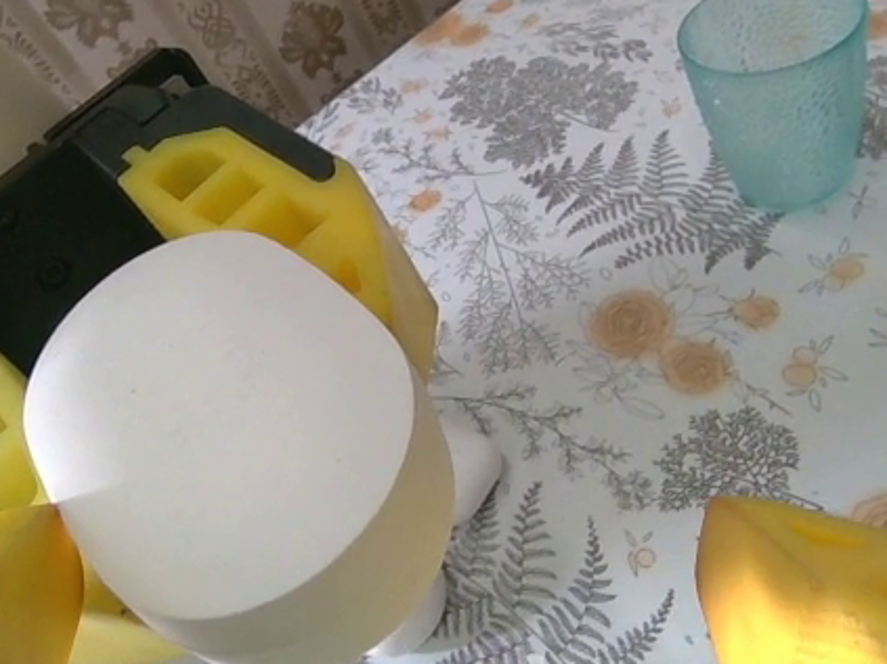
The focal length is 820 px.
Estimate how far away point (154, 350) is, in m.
0.094
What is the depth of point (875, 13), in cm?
47.6
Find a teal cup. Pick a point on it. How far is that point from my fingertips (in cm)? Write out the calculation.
Where the fingertips would meet: at (391, 543), depth ≈ 9.3 cm
Teal cup: at (774, 82), depth ≈ 33.7 cm
Ahead = object depth − fingertip depth = 33.7 − 9.3 = 24.4 cm
Right of the fingertips ≈ 16.2 cm
Down from the fingertips ≈ -9.7 cm
Total distance = √(ahead² + right² + down²) = √(24.4² + 16.2² + (-9.7)²) = 30.9 cm
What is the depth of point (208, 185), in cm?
13.4
